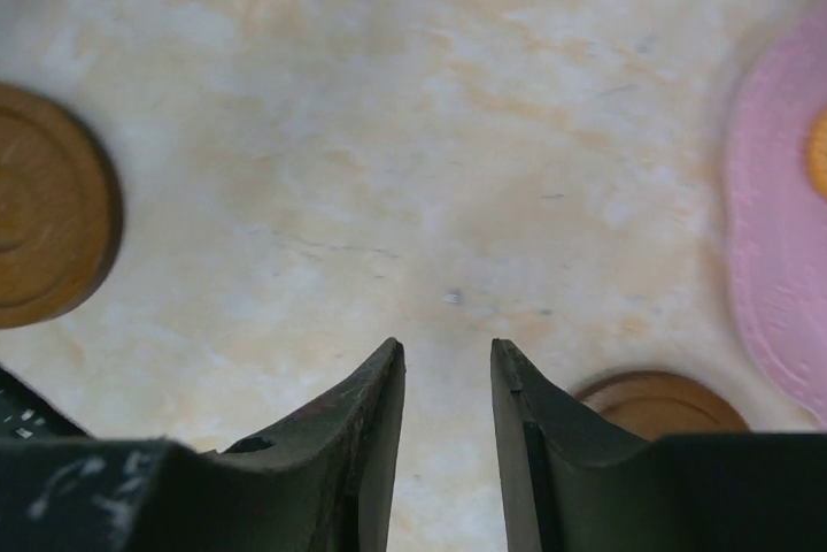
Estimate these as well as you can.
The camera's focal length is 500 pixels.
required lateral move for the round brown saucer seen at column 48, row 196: left
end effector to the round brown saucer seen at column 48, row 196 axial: 0.090 m
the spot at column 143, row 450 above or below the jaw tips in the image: below
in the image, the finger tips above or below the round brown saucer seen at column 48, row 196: below
